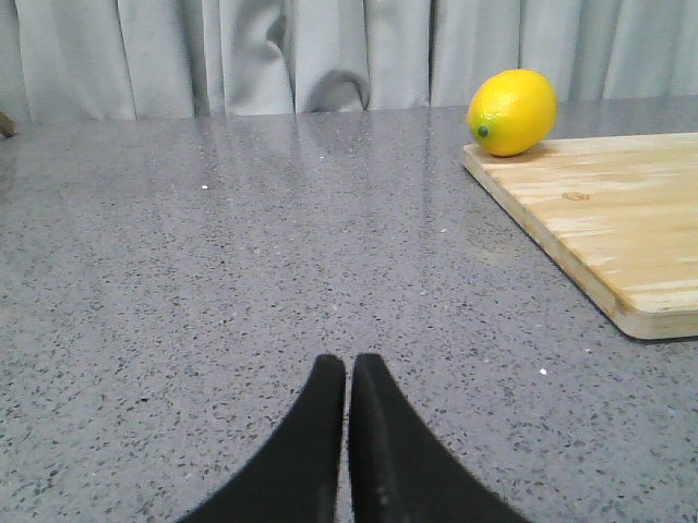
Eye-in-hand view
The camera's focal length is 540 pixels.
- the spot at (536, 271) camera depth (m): 0.315
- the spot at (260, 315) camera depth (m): 0.282
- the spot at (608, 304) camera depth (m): 0.267
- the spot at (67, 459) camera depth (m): 0.201
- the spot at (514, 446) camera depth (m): 0.200
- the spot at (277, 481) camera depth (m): 0.069
